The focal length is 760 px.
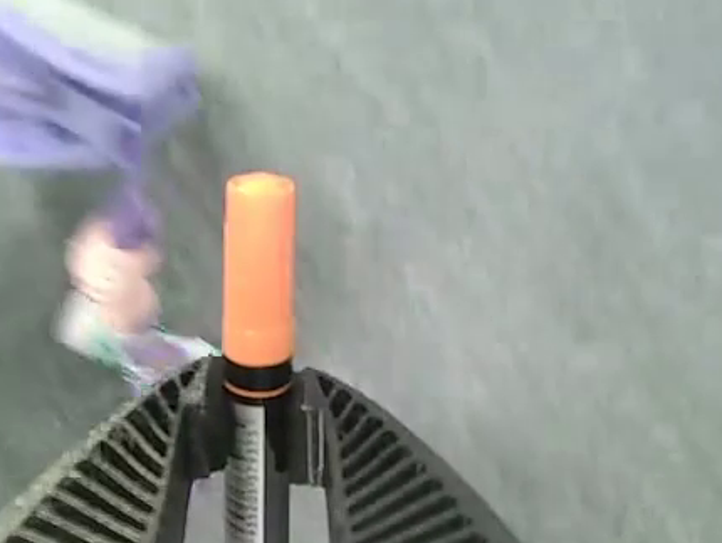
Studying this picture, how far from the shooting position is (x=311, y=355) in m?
0.29

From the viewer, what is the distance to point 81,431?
10.43 inches

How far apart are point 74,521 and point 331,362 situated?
0.21 metres

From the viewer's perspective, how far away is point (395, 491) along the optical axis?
0.10m

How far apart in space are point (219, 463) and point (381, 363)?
0.18 meters

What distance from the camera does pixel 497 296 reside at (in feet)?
1.05

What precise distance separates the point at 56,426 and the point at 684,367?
0.25m

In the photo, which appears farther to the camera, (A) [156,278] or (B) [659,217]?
(B) [659,217]

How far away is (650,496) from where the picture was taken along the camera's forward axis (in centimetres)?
30.3

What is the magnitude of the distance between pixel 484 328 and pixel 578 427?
0.05 m

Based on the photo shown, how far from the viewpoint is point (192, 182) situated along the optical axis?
0.31 metres

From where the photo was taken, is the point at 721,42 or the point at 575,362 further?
the point at 721,42

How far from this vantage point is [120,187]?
11.87 inches

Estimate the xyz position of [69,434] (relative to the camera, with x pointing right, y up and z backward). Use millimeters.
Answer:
(-103, -58, -264)

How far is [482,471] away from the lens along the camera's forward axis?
11.50 inches

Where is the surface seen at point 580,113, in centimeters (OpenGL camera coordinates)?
(10.4, 7.5, -36.6)

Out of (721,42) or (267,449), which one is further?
(721,42)

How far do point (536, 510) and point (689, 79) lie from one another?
0.23 meters

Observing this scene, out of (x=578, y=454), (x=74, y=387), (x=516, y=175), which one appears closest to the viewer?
(x=74, y=387)

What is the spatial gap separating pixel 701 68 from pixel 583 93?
0.230 feet

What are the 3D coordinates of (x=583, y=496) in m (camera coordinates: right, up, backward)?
(0.085, -0.086, -0.297)

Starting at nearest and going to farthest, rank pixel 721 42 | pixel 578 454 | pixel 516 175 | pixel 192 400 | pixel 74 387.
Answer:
pixel 192 400 < pixel 74 387 < pixel 578 454 < pixel 516 175 < pixel 721 42

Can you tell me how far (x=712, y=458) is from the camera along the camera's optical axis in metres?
0.32
